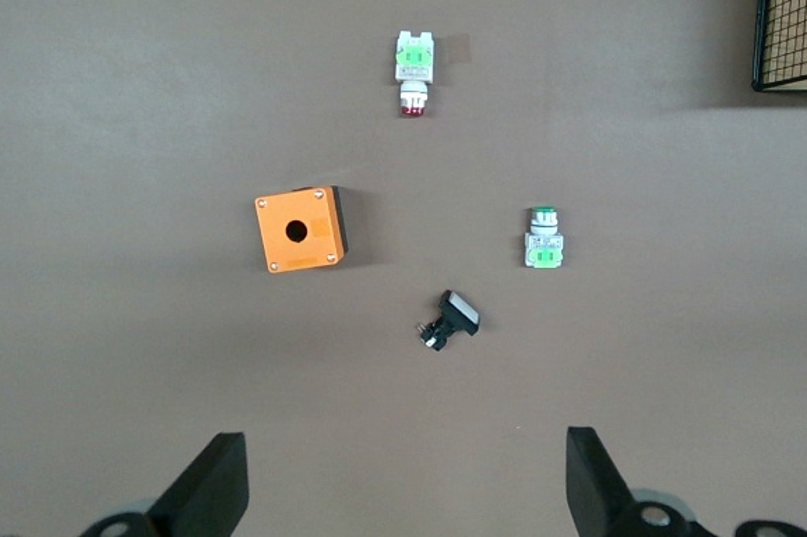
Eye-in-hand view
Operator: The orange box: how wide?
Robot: 80 millimeters
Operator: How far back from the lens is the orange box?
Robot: 531 millimeters
